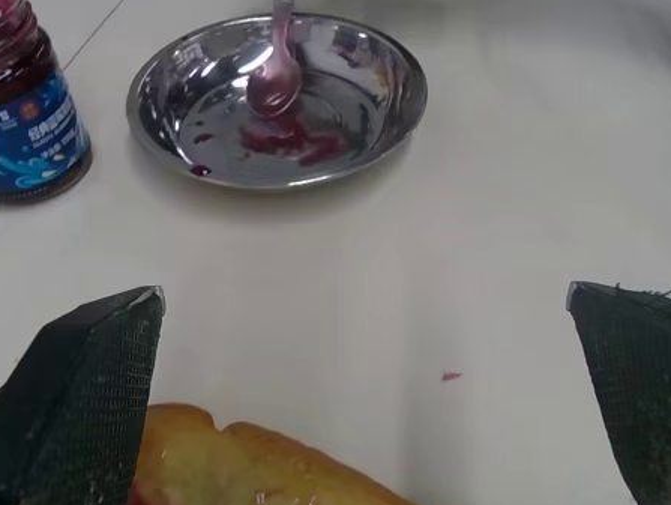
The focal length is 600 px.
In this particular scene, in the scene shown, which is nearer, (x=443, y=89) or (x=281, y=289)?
(x=281, y=289)

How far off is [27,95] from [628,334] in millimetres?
237

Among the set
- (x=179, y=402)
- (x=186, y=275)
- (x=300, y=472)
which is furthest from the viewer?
(x=186, y=275)

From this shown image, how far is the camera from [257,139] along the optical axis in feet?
0.957

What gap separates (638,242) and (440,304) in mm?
90

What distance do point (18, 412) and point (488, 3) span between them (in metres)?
0.382

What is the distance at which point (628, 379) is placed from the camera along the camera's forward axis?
0.279ft

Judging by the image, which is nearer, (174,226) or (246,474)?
(246,474)

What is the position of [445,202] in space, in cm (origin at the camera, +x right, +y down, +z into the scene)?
(4.8, -2.2, 26.6)

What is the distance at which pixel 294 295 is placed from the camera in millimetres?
233

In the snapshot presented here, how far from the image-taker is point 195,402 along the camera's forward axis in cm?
20.3

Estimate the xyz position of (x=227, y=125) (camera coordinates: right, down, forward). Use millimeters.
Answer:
(-55, -64, 299)

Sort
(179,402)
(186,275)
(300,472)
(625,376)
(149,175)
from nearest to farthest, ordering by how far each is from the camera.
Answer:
(625,376) < (300,472) < (179,402) < (186,275) < (149,175)

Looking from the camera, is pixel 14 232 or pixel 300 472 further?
pixel 14 232

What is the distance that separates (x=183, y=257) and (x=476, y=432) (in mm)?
133

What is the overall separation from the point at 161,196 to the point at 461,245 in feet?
0.445

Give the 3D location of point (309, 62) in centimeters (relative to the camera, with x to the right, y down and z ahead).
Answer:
(-1.4, -10.2, 32.1)

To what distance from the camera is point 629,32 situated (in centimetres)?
35.3

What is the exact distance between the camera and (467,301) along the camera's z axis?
0.751ft

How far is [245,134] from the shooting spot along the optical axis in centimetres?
29.4

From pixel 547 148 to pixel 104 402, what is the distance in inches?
10.19

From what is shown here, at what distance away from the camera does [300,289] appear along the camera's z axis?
23.4 centimetres

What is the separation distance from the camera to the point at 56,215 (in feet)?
0.871
